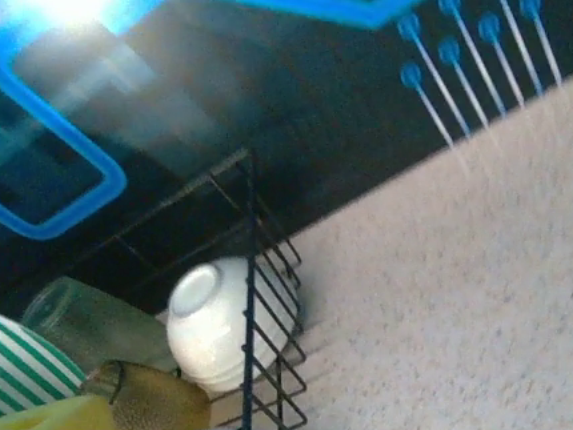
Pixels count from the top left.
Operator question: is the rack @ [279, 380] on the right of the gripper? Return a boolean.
false
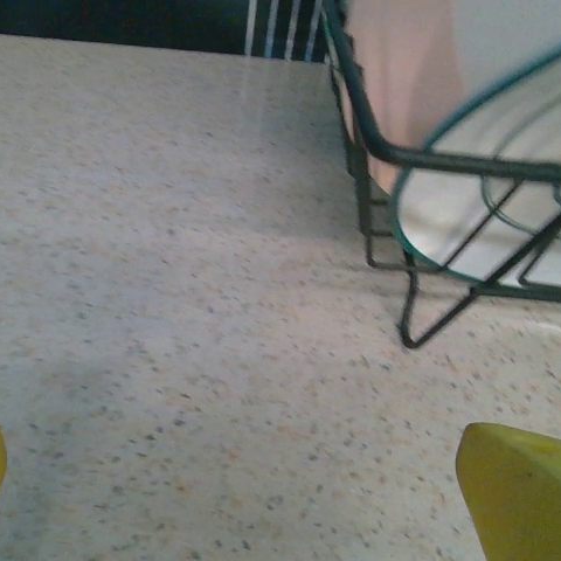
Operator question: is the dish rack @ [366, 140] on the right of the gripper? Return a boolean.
true
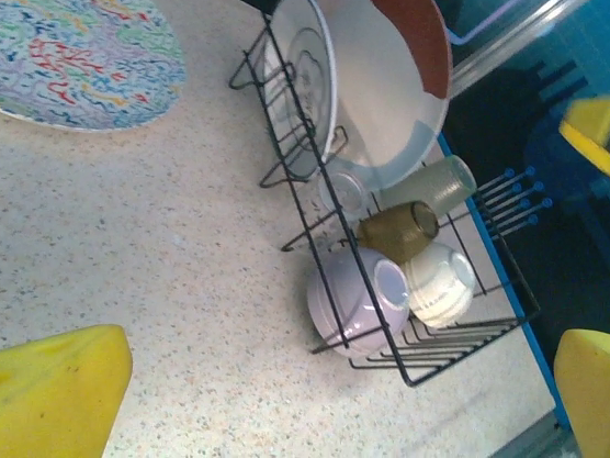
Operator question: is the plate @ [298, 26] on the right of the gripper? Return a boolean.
false
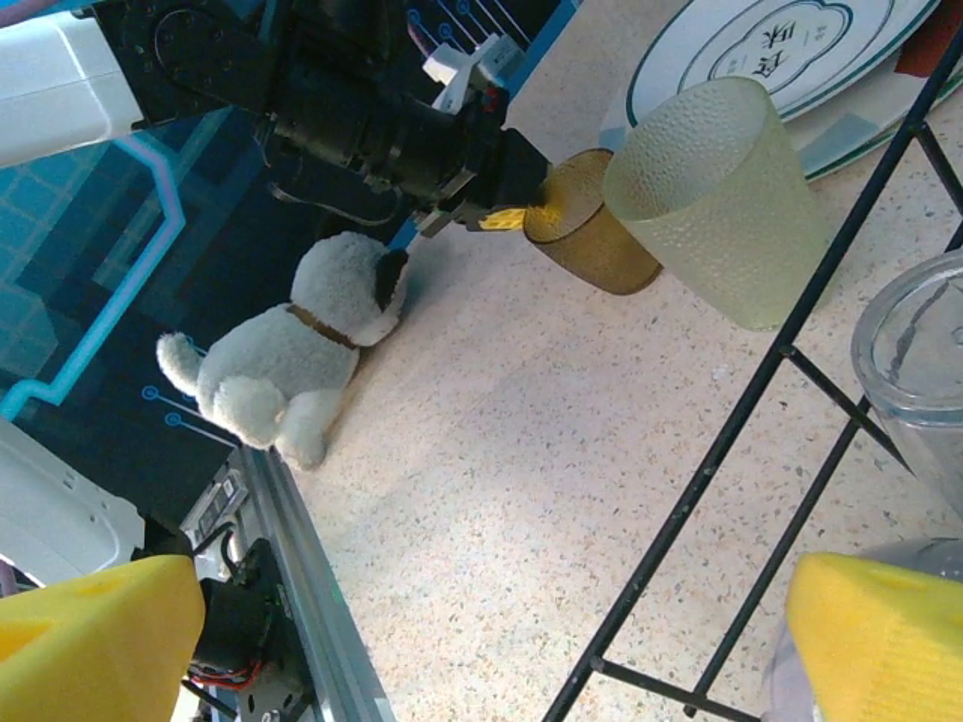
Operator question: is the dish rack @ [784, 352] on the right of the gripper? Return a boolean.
true
